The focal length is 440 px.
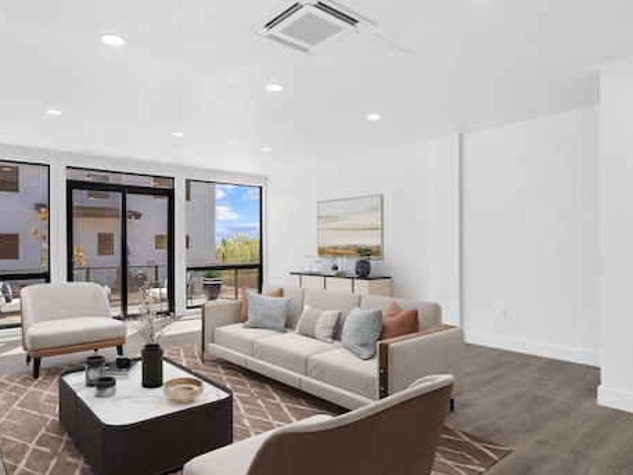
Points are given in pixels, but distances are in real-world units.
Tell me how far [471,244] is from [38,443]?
15.6 ft

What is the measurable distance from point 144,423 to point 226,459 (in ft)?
2.95

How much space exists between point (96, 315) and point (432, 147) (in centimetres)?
465

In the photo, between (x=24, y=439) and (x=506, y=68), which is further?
(x=506, y=68)

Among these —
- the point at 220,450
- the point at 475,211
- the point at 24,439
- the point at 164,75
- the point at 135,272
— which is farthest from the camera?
the point at 135,272

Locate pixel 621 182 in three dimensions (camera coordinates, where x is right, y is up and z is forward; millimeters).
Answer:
(2243, 405, 3328)

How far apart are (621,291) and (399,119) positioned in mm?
2655

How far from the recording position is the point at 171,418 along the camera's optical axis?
236cm

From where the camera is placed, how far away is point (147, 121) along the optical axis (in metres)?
4.71

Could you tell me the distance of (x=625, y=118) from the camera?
131 inches

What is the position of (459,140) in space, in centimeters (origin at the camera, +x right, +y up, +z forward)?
(177, 120, 557)

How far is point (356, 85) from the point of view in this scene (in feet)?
12.3

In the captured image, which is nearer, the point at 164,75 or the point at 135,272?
the point at 164,75

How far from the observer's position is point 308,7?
249cm

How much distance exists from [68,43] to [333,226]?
491cm

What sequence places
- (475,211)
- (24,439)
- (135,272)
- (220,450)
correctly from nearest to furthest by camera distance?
(220,450)
(24,439)
(475,211)
(135,272)

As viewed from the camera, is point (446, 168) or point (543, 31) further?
point (446, 168)

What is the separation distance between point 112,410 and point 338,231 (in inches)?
200

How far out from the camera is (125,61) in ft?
10.4

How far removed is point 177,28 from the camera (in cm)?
271

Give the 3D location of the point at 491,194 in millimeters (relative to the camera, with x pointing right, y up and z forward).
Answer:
(2064, 504, 5305)

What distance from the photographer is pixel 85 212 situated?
21.3 feet

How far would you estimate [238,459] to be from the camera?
1604 mm
